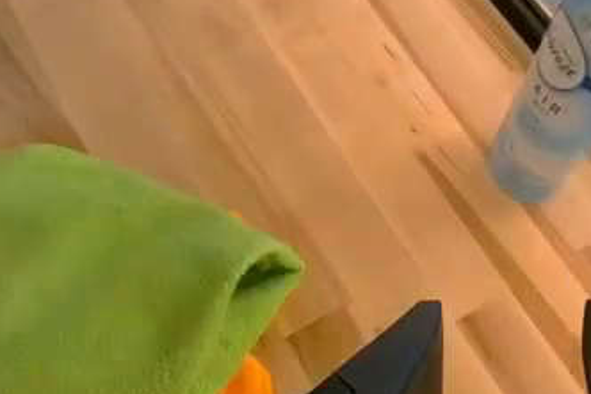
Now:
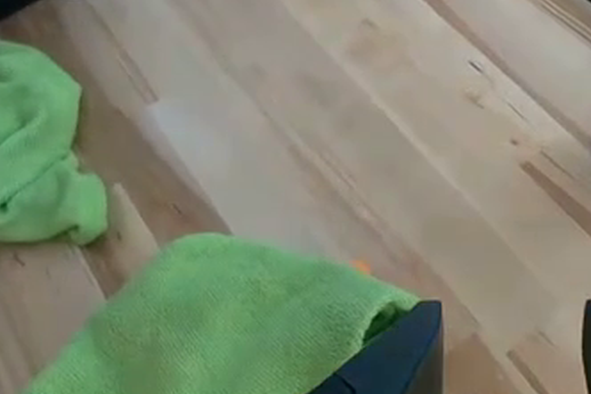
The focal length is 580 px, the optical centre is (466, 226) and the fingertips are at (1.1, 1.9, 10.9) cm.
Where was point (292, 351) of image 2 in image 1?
[150, 287]
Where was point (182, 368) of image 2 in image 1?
[6, 289]
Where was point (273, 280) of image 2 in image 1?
[137, 211]
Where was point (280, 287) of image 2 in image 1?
[144, 220]
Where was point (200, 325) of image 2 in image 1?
[37, 245]
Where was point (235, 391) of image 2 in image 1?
[74, 322]
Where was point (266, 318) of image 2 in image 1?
[123, 249]
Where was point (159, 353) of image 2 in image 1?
out of view
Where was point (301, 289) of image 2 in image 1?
[170, 226]
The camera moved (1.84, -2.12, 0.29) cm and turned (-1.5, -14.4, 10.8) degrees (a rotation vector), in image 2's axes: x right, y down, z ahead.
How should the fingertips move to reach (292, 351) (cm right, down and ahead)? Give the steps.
Same point in image 1: (150, 287)
Lens distortion: small
With the camera's turn undone = (150, 287) rotated by (1.5, 14.4, -10.8) degrees = (333, 306)
Disparity in y = 306 - 351 = -45 px
Pixels from centre = 306 - 226 = 80 px
Depth = (focal length * move down - pixels from centre * move ahead) / disparity = (580 * (-2.12) - 80 * 0.29) / (-45) = (-1229.6 - 23.2) / (-45) = -1252.8 / (-45) = 27.8 cm
Right of the camera = (x - centre x) * depth / focal length = (292 - 466) * 27.8 / 580 = -8.3 cm
Down from the camera = (y - centre y) * depth / focal length = (351 - 226) * 27.8 / 580 = 6.0 cm
Offset = (right, down, depth) - fingertips = (-8.3, 6.0, 27.8) - (1.1, 1.9, 10.9) = (-9.4, 4.1, 16.9) cm
Is that point where the fingertips would close? no
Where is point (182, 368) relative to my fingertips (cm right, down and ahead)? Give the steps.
Same point in image 1: (6, 289)
Lens distortion: small
With the camera's turn undone = (6, 289) rotated by (1.5, 14.4, -10.8) degrees = (223, 326)
Disparity in y = 326 - 368 = -42 px
Pixels from centre = 326 - 226 = 100 px
Depth = (focal length * move down - pixels from centre * move ahead) / disparity = (580 * (-2.12) - 100 * 0.29) / (-42) = (-1229.6 - 29) / (-42) = -1258.6 / (-42) = 30.0 cm
Right of the camera = (x - centre x) * depth / focal length = (182 - 466) * 30.0 / 580 = -14.7 cm
Down from the camera = (y - centre y) * depth / focal length = (368 - 226) * 30.0 / 580 = 7.3 cm
Offset = (right, down, depth) - fingertips = (-14.7, 7.3, 30.0) - (1.1, 1.9, 10.9) = (-15.8, 5.4, 19.1) cm
Is that point where the fingertips would close? no
